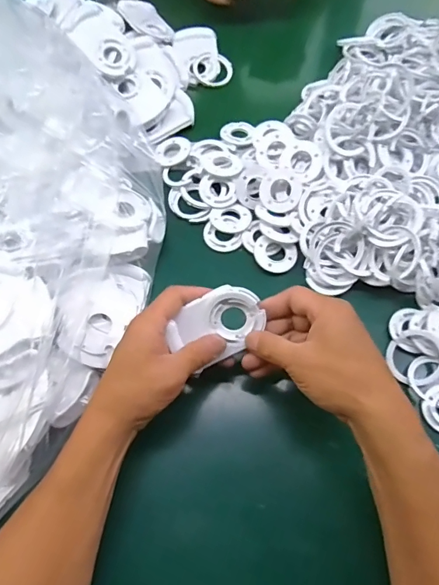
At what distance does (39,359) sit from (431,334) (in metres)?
0.350

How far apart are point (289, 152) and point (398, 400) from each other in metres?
0.286

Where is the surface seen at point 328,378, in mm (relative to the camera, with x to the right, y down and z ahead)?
(79, 63, 299)

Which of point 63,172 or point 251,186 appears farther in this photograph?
point 251,186

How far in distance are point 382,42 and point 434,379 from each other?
443 millimetres

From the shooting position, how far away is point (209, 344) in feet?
1.131

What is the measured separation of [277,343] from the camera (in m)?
0.326

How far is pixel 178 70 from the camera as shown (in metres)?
0.551

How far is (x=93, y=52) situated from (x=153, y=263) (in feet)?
0.876

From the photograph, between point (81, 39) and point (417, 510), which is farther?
point (81, 39)

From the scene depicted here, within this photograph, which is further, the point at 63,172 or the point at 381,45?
the point at 381,45

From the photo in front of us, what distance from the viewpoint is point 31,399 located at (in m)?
0.344

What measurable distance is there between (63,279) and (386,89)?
1.212ft

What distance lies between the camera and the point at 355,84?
46.7 cm

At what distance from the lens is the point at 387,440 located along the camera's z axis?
0.908ft

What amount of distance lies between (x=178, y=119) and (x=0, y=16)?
0.666ft

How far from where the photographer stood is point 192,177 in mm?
477

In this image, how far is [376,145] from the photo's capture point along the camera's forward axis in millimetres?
441

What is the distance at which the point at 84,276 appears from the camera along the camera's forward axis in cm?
38.9

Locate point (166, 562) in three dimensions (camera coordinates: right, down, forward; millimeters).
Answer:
(-44, 221, 322)

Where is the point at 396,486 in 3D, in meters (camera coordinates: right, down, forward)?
(0.120, 0.132, 0.273)

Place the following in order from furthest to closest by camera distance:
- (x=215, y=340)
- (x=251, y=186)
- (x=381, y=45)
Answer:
1. (x=381, y=45)
2. (x=251, y=186)
3. (x=215, y=340)

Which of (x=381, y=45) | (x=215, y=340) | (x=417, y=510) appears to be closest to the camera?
(x=417, y=510)
